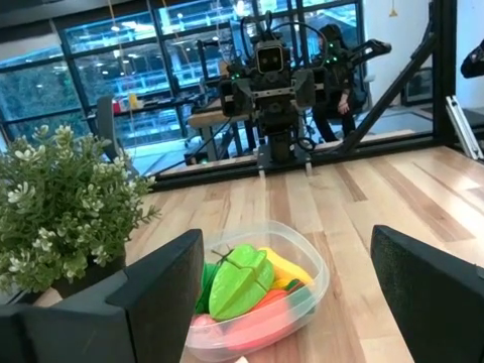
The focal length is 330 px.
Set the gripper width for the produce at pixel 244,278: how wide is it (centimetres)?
around 4.9 centimetres
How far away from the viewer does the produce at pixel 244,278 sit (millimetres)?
around 298 millimetres
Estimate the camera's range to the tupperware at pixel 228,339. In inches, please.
around 11.1 inches
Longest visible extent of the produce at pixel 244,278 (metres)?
around 0.071 metres
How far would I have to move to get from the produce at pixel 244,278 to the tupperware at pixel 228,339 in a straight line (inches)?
around 2.1 inches
